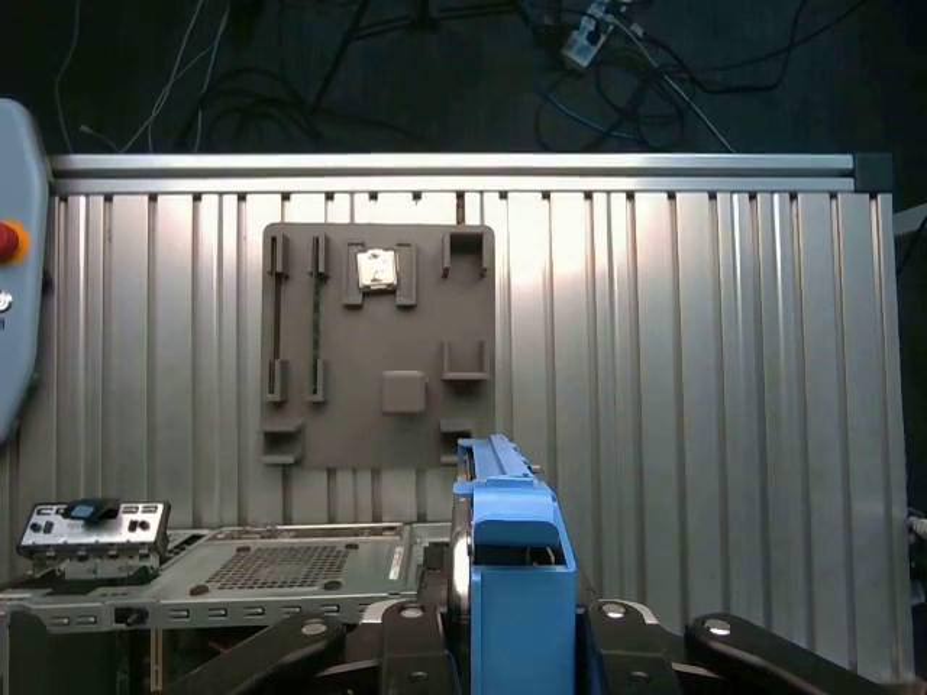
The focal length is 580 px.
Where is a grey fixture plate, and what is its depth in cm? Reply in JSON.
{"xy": [380, 348], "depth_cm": 51.0}
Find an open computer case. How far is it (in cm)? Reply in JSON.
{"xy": [219, 574], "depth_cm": 37.7}
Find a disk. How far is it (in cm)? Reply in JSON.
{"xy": [461, 566], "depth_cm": 12.3}
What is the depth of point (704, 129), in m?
1.421
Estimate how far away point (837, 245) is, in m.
0.546
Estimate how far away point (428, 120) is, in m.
1.384
